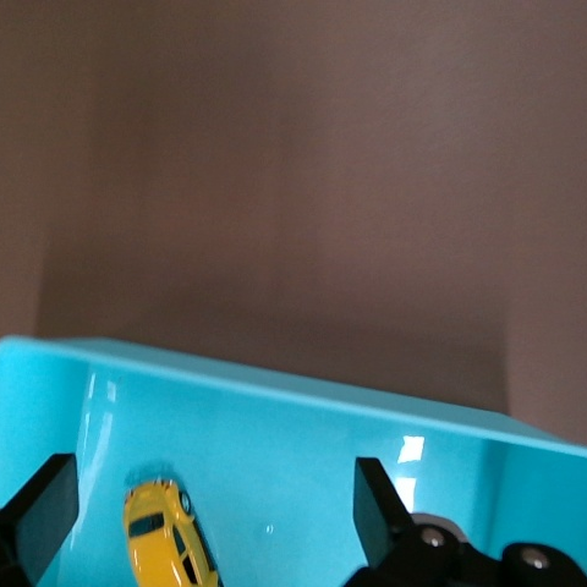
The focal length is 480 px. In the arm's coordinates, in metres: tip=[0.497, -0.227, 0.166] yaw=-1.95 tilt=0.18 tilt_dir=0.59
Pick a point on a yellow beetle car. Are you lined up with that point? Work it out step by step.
Yellow beetle car: at (168, 550)
Going straight down, the gripper lands at: (270, 377)
Offset right in the image ≈ -0.065 m
Offset up in the image ≈ -0.109 m
Image right, in the arm's axes = (cos(yaw), sin(yaw)) = (cos(-1.95), sin(-1.95)) = (-0.370, -0.929)
Image up, in the arm's axes = (-sin(yaw), cos(yaw)) = (0.929, -0.370)
Move = offset right × image right + offset up × image up = -0.065 × (-0.370, -0.929) + (-0.109) × (0.929, -0.370) = (-0.077, 0.101) m
Goal = tip + move = (0.497, -0.227) + (-0.077, 0.101) = (0.420, -0.126) m
Length of the move = √((-0.077)² + 0.101²) = 0.127 m
Lined up (within 0.02 m)? 0.127 ≥ 0.02, so no
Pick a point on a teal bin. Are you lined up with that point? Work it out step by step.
Teal bin: at (261, 443)
Going straight down, the gripper lands at: (270, 377)
Offset right in the image ≈ -0.007 m
Offset up in the image ≈ -0.046 m
Image right, in the arm's axes = (cos(yaw), sin(yaw)) = (cos(-1.95), sin(-1.95)) = (-0.370, -0.929)
Image up, in the arm's axes = (-sin(yaw), cos(yaw)) = (0.929, -0.370)
Move = offset right × image right + offset up × image up = -0.007 × (-0.370, -0.929) + (-0.046) × (0.929, -0.370) = (-0.040, 0.024) m
Goal = tip + move = (0.497, -0.227) + (-0.040, 0.024) = (0.457, -0.203) m
Length of the move = √((-0.040)² + 0.024²) = 0.047 m
Lined up (within 0.02 m)? 0.047 ≥ 0.02, so no
